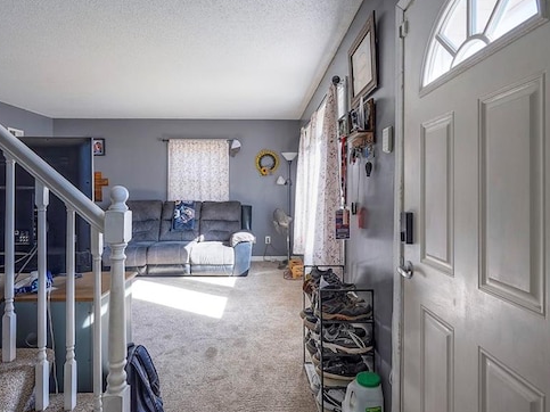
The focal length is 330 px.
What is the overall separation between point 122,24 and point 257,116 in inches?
134

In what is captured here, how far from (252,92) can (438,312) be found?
143 inches

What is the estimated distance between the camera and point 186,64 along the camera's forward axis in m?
3.22

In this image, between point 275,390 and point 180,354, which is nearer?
point 275,390

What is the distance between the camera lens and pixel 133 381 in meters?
1.63

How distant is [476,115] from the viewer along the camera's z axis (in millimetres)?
974

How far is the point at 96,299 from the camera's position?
121 cm

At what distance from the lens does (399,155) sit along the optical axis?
5.00ft

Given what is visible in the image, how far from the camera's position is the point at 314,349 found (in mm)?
1988

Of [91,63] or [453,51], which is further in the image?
[91,63]

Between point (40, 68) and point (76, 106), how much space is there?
5.85ft

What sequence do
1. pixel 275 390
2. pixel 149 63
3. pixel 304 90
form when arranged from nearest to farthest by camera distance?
pixel 275 390 → pixel 149 63 → pixel 304 90

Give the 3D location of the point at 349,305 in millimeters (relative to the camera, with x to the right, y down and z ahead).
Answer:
(423, 567, 1916)

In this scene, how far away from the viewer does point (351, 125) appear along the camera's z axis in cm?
218

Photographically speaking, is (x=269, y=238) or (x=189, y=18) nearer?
(x=189, y=18)

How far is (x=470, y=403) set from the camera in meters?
1.02

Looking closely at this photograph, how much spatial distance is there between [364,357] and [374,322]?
226 mm

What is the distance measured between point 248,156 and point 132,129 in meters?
2.14

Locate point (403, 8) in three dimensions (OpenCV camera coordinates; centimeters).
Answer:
(58, -89, 147)

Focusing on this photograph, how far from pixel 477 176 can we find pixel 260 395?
1782 millimetres

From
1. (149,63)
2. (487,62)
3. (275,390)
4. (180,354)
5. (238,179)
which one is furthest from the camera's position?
(238,179)

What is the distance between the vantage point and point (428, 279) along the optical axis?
1.28 m

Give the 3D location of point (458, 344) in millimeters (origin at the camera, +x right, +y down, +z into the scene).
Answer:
(588, 443, 1079)
